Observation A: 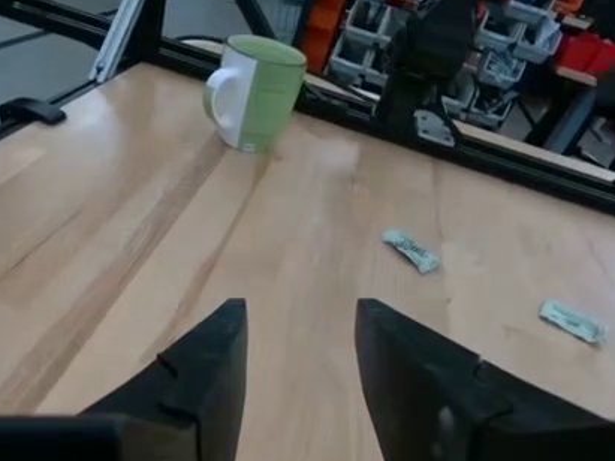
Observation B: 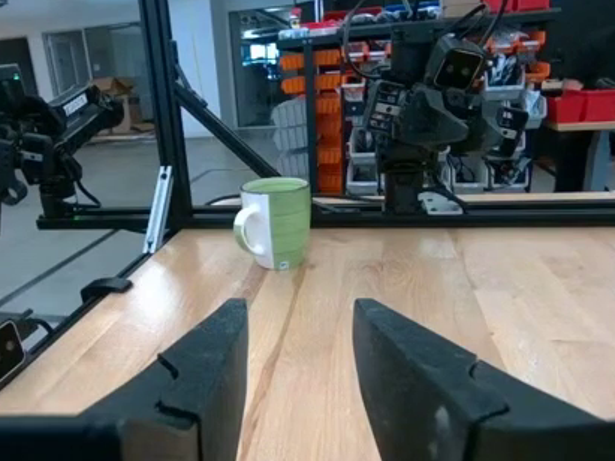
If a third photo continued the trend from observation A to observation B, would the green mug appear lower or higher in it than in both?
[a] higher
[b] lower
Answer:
b
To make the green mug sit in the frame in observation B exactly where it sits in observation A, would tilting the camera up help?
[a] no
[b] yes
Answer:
a
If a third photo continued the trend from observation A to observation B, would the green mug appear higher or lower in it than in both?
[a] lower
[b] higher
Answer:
a
